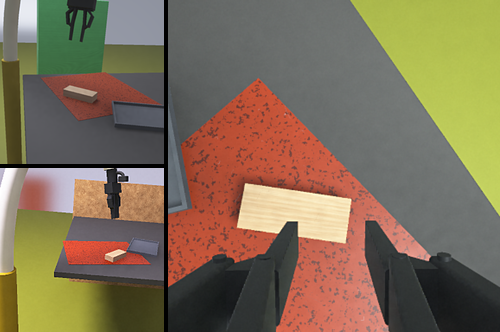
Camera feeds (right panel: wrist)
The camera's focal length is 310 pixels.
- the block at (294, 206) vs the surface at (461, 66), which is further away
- the surface at (461, 66)
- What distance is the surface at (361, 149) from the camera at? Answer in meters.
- 0.378 m
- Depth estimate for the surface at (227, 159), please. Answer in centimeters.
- 36.8 cm
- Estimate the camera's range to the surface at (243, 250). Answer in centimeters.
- 35.4 cm
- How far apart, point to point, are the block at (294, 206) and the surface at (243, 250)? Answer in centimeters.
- 8.2 cm
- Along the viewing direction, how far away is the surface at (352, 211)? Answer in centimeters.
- 36.5 cm
